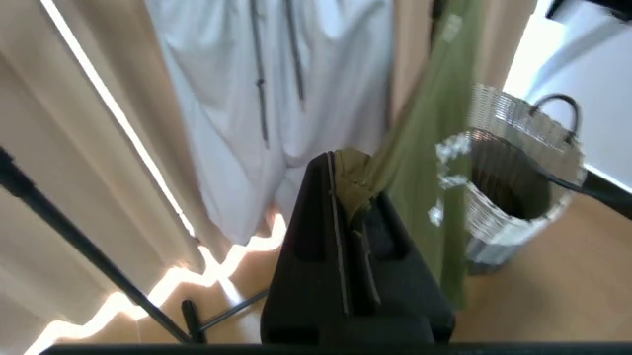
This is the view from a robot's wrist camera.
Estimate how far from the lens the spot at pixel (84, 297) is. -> 100.0 cm
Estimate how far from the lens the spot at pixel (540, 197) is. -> 85.0 cm
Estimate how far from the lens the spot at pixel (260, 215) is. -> 76.5 cm
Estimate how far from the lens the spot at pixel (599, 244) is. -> 107.2 cm
